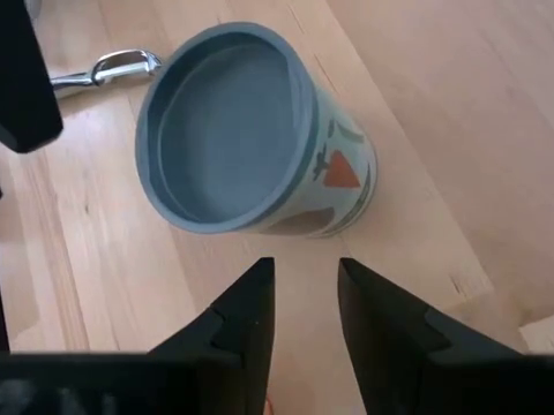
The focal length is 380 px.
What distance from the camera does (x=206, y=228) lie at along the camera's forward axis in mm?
108

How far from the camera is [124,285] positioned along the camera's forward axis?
238mm

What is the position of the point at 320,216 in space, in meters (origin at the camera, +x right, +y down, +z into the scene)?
(0.015, 0.003, 0.129)

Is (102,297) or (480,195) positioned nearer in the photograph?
(480,195)

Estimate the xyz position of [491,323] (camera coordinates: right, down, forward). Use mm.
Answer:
(83, 45, 145)

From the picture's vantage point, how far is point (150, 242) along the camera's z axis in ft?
0.757

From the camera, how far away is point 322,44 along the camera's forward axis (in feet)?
0.625

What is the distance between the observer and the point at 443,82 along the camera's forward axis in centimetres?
16.2

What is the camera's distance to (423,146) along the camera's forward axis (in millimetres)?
163

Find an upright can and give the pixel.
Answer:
[254,137]

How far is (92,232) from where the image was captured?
0.257 meters

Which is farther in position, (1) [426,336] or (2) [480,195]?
(2) [480,195]

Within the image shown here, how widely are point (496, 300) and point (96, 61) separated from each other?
291mm

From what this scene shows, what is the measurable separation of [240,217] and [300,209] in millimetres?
20

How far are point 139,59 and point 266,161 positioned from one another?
0.558 ft

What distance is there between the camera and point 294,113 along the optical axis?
0.101 metres

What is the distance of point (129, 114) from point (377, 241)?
18.4cm

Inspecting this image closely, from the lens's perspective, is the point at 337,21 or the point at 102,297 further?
the point at 102,297
